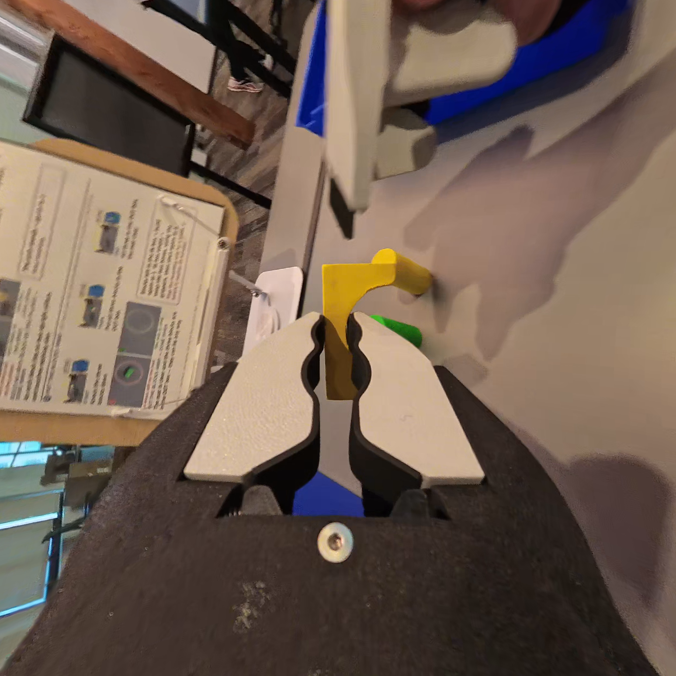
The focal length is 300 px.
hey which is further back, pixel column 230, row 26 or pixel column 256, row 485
pixel column 230, row 26
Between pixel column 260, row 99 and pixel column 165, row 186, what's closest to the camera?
pixel column 165, row 186
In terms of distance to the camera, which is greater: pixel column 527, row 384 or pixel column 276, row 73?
pixel column 276, row 73
